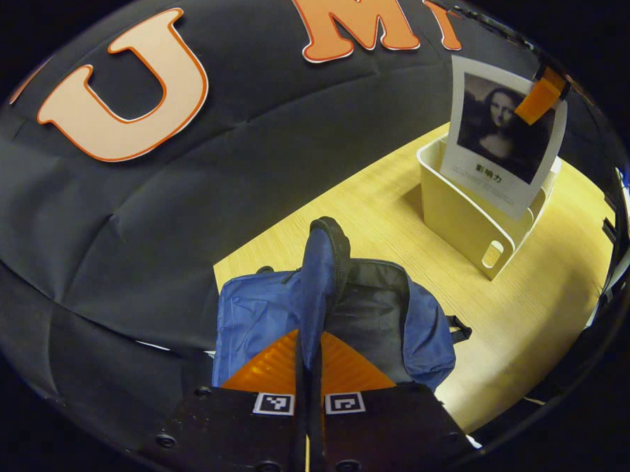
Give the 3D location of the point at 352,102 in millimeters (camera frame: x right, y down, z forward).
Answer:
(93, -350, 430)

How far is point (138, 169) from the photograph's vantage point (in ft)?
1.069

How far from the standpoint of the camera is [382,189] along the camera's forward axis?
597 millimetres

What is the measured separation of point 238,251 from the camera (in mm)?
667

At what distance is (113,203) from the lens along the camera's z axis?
34.0cm

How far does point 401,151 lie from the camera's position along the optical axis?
2.126 feet

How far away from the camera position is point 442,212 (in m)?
0.392

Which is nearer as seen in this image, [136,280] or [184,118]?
[184,118]

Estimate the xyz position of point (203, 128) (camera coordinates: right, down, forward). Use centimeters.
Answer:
(-20.4, -23.1, 33.7)

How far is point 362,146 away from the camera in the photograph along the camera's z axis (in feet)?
1.848

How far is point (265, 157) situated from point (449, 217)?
0.406m

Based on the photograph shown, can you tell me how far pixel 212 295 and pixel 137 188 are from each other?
472 millimetres

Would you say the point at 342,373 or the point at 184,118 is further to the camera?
the point at 184,118

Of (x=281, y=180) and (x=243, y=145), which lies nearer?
(x=243, y=145)

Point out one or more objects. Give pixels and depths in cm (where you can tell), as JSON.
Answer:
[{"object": "bookshelf", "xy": [462, 219], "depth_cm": 34.1}, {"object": "black cloth wall", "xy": [167, 205], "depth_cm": 42.4}, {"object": "wooden table", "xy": [526, 311]}, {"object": "blue schoolbag", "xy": [399, 318]}]

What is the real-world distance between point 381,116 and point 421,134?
22.4 cm

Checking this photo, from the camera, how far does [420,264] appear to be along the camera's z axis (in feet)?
1.449

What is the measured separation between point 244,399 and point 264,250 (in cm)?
59.1
